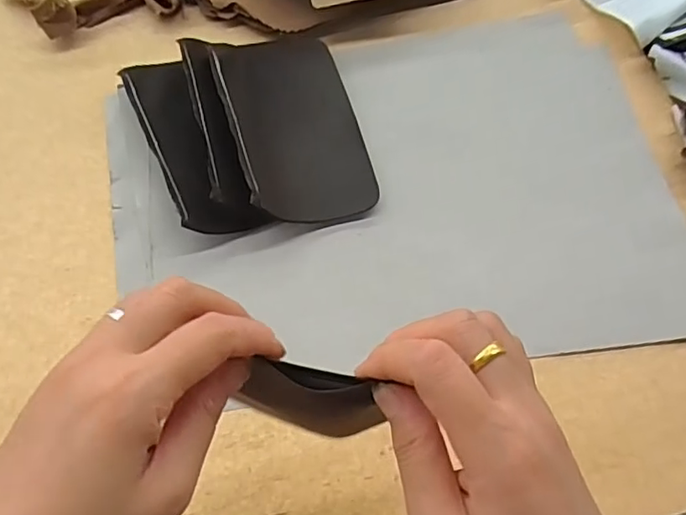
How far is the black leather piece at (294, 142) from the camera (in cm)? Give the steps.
Edge pixels: (268, 41), (323, 222)
Physical span ~ 20.1 cm
Span in the image = sqrt((323 - 268)**2 + (222 - 41)**2) = 189 px
Focal length ~ 580 px
Depth = focal length * physical span / span in the image = 580 * 20.1 / 189 = 61.7 cm
